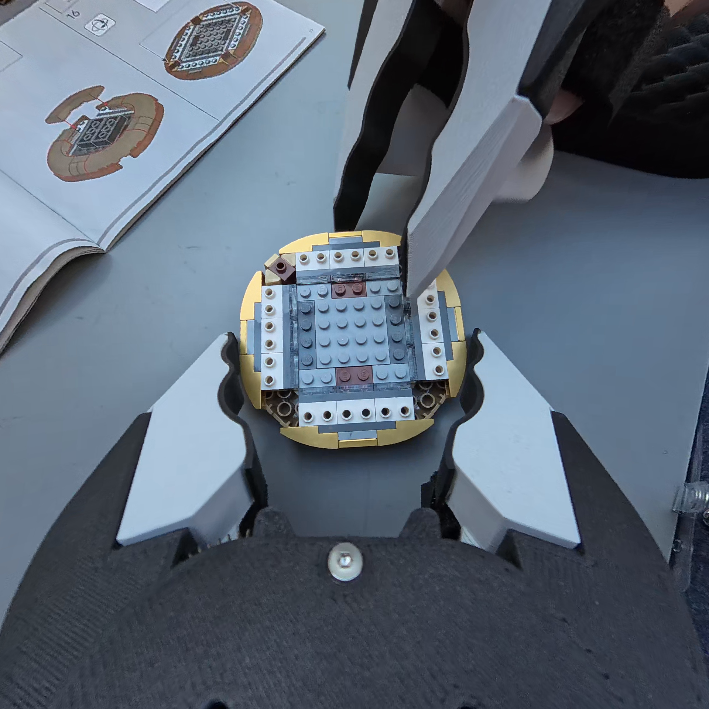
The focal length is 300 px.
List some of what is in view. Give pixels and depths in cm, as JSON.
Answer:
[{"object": "grey studded plate", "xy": [351, 332], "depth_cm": 13.2}, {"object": "open instruction booklet", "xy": [115, 115], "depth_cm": 18.0}, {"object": "grey bench", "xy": [575, 345], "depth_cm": 14.8}]

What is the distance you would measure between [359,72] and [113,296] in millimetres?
159

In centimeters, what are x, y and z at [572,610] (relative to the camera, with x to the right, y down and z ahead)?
(3.5, 4.1, 4.7)

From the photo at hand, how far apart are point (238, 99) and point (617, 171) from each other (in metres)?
0.228

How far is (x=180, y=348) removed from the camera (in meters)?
0.149

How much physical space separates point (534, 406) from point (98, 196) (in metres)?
0.236

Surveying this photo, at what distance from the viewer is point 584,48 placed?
85 mm

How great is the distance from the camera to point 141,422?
0.270 feet

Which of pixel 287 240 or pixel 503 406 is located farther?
pixel 287 240

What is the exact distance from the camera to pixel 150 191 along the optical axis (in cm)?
16.8

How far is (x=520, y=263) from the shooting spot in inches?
6.21

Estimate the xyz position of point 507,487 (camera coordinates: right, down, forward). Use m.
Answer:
(0.034, 0.029, 0.065)

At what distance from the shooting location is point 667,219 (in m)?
0.162

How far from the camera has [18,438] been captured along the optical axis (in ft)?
0.461

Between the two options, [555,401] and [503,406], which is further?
[555,401]

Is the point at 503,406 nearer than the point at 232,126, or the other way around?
the point at 503,406

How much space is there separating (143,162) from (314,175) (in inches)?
3.93

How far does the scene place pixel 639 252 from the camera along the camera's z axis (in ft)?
0.518
